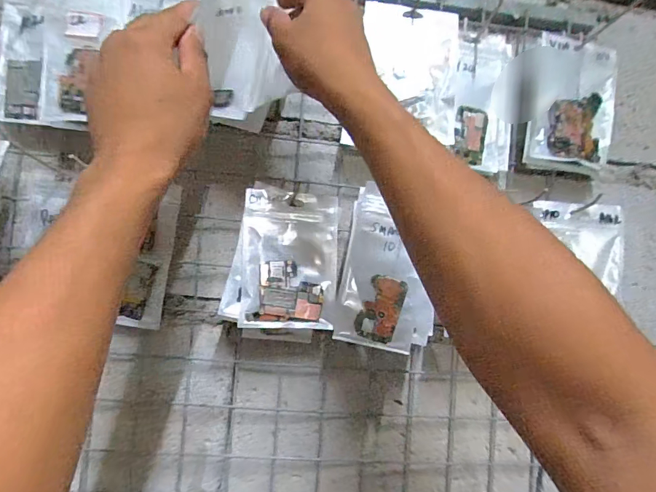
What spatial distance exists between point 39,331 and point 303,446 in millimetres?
387

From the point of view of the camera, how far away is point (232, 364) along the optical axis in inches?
20.01

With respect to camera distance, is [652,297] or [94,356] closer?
[94,356]

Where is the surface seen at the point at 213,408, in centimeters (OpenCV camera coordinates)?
(-13.8, 19.7, 50.4)

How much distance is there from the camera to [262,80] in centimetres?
40.9

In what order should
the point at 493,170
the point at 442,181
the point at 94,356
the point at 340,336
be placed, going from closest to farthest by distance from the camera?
the point at 94,356 < the point at 442,181 < the point at 340,336 < the point at 493,170

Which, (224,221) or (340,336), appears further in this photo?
(224,221)

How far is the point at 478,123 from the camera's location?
470 mm

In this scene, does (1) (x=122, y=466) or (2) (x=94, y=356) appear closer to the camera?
(2) (x=94, y=356)

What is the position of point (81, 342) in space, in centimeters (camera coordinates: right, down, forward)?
(-12.2, 4.8, 21.0)

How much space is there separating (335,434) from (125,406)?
25.3cm

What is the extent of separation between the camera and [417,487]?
513 mm

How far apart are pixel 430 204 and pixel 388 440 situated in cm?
37.8

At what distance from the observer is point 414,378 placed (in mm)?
517

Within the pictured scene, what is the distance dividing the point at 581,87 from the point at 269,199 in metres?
0.394

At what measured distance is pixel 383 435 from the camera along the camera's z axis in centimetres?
51.3

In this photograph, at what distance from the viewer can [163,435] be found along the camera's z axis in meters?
0.501

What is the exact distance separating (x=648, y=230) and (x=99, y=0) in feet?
2.322

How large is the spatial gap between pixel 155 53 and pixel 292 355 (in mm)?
359

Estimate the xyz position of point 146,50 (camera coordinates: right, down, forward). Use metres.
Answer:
(-0.120, -0.130, 0.278)

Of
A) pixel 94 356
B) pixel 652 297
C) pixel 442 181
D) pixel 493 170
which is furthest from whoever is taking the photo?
pixel 652 297

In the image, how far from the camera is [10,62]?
47.1 centimetres

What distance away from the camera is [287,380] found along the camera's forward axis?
0.512 m
